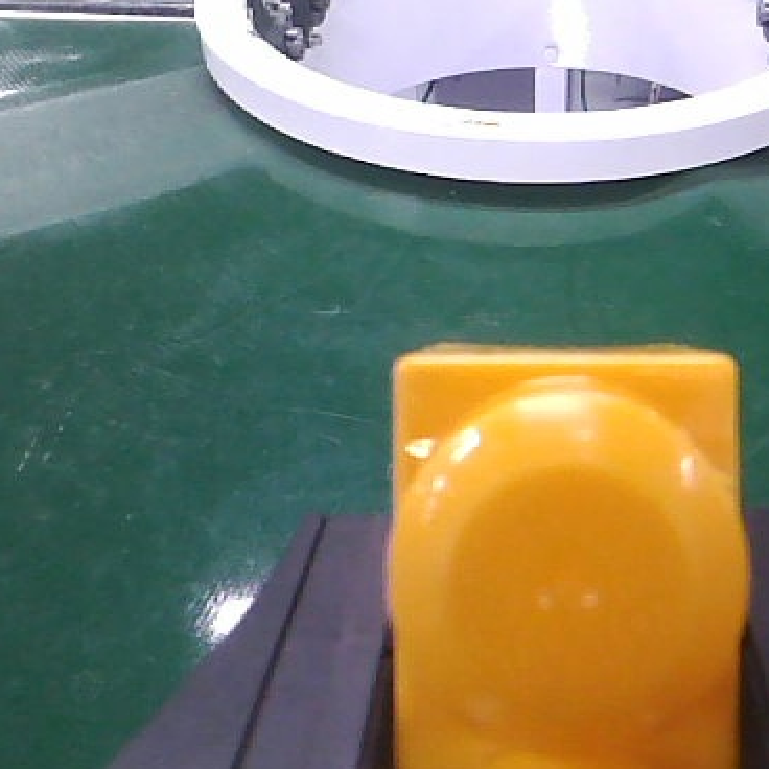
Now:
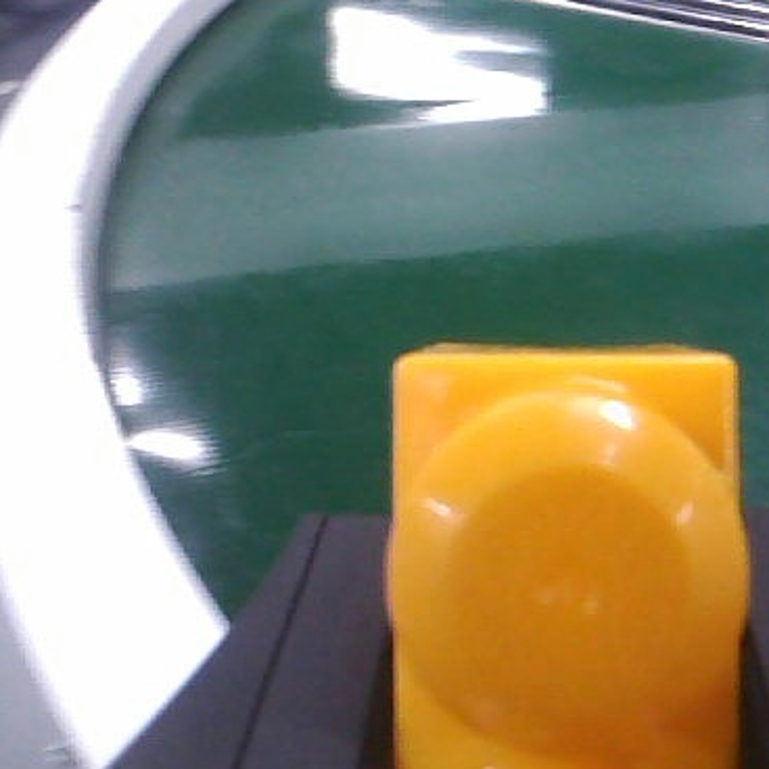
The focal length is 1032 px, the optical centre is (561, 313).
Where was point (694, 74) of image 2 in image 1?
[116, 60]
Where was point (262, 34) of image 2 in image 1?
out of view
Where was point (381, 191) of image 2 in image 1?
out of view
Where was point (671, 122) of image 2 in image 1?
[87, 110]
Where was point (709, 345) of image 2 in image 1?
[107, 312]
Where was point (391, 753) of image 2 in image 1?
on the gripper
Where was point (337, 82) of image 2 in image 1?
out of view
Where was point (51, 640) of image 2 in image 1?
out of view
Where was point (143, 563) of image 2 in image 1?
out of view
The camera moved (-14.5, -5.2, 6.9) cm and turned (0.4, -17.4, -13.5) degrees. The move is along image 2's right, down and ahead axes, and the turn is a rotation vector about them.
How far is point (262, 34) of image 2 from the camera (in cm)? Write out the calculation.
Same point in image 1: out of view, so can't triangulate
Estimated depth: about 89.8 cm
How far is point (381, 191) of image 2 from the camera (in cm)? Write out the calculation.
Same point in image 1: out of view, so can't triangulate
Estimated depth: about 69.2 cm
